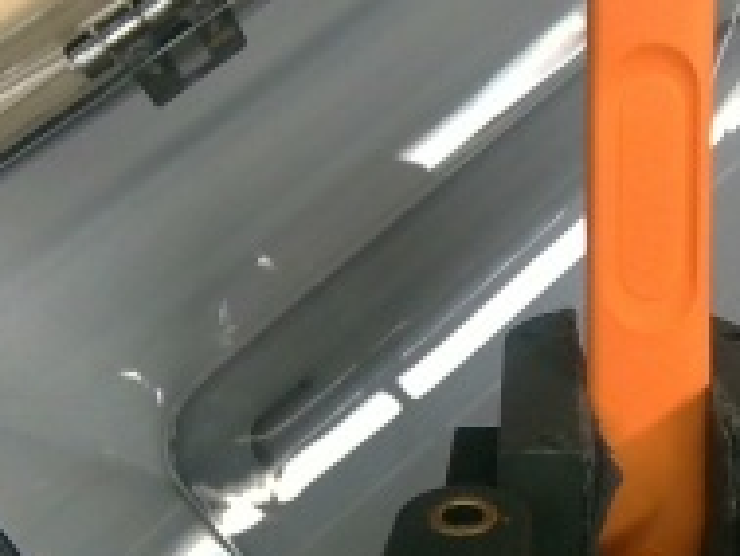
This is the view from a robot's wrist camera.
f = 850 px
Can you tell how far the spot at (x=647, y=229) is from the camera? A rough figure will do. Say it as you would aloud.
Answer:
Eight centimetres
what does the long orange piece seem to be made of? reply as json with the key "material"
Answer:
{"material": "plastic"}
Give me the depth of the surface at (x=636, y=248). A rough figure will do. Say it as you would aloud.
Answer:
Eight centimetres
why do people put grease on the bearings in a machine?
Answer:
it cuts down friction and wear so the parts turn smoothly.
Say the depth of the surface at (x=554, y=217). A rough figure will do. Say it as you would aloud.
Answer:
Twenty-three centimetres
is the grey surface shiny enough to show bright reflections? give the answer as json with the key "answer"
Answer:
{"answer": "yes"}
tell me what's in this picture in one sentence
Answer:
a flat orange bar between dark gripper parts sits in front of a glossy grey surface with a long rounded groove, and there's a metal hinge-like fitting at the top left.
I'd like the distance from the camera to the surface at (x=197, y=256). A rough figure will do. Say it as you would aloud.
Answer:
Twenty-four centimetres
